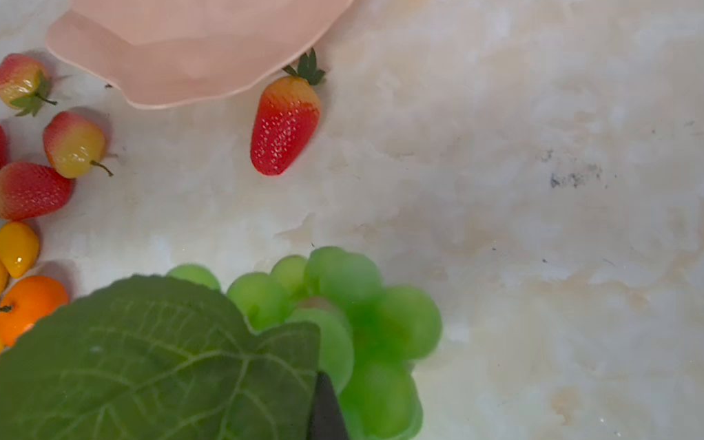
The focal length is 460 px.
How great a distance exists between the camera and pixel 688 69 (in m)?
0.276

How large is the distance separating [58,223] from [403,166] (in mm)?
253

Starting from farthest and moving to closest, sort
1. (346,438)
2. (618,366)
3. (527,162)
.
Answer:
(527,162) > (618,366) > (346,438)

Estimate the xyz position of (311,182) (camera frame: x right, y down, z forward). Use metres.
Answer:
(-0.028, -0.024, 0.300)

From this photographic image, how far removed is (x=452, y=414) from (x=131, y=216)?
23.3cm

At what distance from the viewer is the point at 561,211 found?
0.271 m

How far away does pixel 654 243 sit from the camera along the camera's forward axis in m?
0.260

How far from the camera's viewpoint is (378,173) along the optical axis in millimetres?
293

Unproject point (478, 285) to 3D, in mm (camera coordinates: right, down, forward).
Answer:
(67, 31, 269)

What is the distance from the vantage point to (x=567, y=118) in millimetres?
282

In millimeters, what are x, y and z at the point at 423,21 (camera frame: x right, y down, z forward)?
(49, -131, 313)

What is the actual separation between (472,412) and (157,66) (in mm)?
288

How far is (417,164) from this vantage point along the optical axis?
0.953 ft

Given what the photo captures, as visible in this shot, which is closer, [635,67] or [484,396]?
[484,396]

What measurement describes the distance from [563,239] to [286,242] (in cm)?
15.6

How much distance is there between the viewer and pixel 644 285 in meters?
0.256

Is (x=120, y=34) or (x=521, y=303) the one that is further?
(x=120, y=34)

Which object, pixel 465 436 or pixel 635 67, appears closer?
pixel 465 436

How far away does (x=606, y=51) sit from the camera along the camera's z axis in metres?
0.287

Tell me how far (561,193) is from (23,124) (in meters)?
0.405

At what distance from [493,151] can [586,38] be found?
3.55 inches

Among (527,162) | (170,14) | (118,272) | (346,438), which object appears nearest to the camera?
(346,438)

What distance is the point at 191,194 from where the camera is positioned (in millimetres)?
313
